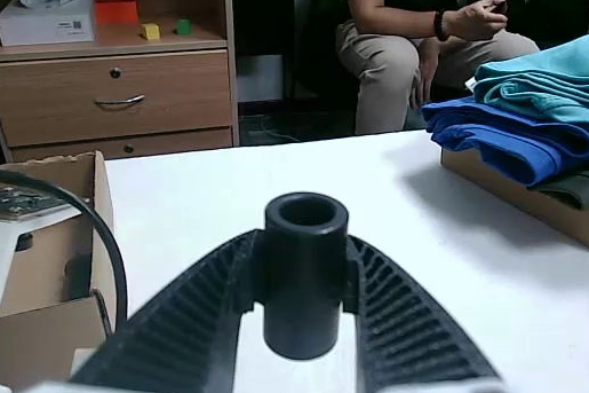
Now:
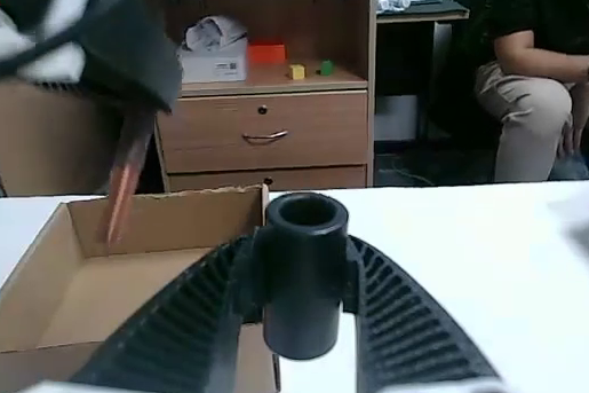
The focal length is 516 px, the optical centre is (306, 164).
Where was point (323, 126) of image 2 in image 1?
[183, 88]
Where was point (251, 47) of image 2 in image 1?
[97, 4]
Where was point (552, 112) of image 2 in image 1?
[403, 68]
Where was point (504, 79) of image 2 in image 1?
[360, 37]
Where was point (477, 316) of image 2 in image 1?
hidden
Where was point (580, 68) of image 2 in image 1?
[426, 24]
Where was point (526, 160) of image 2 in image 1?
[382, 114]
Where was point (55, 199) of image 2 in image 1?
out of view
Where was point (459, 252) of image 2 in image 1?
hidden
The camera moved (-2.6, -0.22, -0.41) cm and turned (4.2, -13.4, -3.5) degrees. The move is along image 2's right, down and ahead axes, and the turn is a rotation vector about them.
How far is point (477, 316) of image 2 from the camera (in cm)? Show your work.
Match in image 1: hidden, so can't triangulate
Depth ≈ 31.5 cm
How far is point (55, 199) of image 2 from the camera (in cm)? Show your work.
Match in image 1: out of view, so can't triangulate
Depth ≈ 46.6 cm
